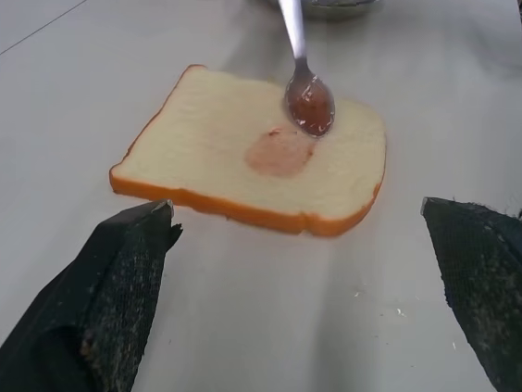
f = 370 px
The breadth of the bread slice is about 0.140m.
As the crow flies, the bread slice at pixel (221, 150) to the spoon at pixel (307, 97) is 0.062m.
